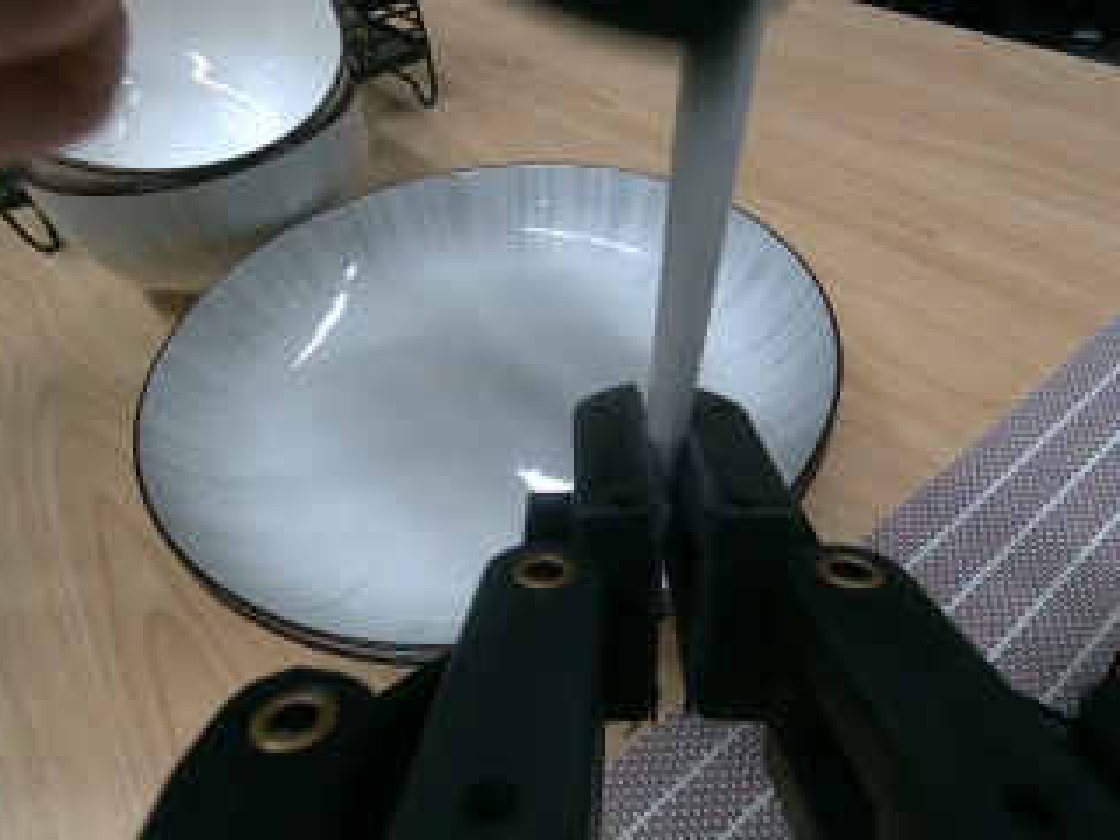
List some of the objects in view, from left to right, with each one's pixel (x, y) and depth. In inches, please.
- white bowl: [152, 232], 9.0 in
- white bowl: [204, 82], 9.6 in
- white bowl: [362, 414], 8.8 in

